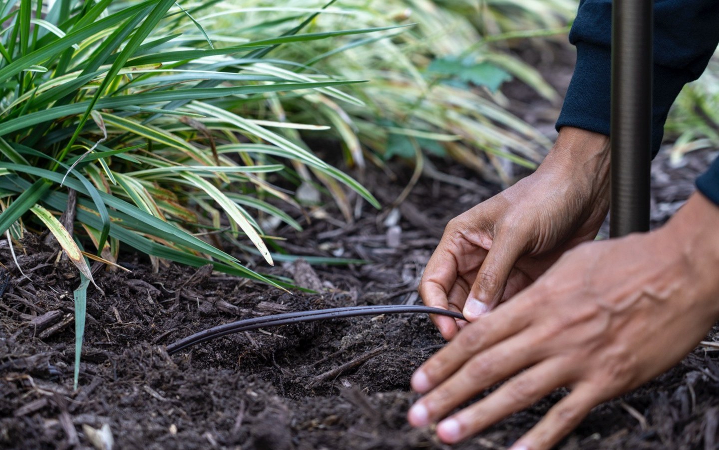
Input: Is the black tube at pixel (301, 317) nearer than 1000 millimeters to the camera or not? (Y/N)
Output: Y
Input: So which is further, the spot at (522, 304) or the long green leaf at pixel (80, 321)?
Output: long green leaf at pixel (80, 321)
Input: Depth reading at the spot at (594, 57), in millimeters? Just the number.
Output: 789
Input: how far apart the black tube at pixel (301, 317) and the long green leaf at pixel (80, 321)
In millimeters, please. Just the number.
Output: 171
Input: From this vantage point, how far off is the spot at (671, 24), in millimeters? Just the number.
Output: 749
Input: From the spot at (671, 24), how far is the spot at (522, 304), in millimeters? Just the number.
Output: 305
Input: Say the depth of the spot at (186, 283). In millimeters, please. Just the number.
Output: 812
